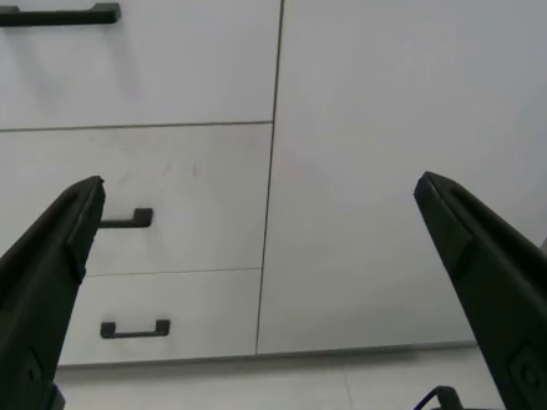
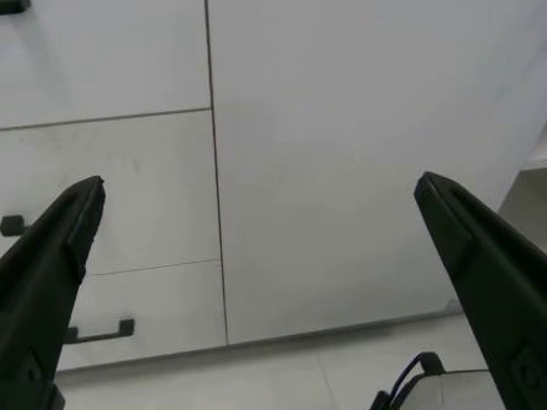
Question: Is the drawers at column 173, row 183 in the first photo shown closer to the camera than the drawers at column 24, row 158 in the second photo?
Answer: no

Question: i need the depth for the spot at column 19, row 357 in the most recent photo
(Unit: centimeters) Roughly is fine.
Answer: approximately 7 centimeters

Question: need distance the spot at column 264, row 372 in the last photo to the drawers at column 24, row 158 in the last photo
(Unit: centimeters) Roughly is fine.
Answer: approximately 55 centimeters

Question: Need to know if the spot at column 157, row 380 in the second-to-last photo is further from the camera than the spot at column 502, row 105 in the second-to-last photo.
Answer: yes

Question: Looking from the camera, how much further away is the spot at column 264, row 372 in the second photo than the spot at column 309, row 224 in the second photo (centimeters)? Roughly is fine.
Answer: approximately 22 centimeters

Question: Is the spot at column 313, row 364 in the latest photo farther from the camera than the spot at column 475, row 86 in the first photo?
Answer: yes

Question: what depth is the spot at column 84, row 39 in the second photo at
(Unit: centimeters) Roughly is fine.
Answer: approximately 33 centimeters

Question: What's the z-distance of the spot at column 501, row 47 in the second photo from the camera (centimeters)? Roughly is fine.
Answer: approximately 43 centimeters

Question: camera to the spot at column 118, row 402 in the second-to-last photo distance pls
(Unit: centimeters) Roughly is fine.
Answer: approximately 67 centimeters

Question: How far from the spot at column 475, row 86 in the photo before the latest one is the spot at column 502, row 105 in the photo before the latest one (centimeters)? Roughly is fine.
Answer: approximately 4 centimeters

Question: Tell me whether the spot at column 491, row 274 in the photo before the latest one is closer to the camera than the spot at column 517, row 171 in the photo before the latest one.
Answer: yes

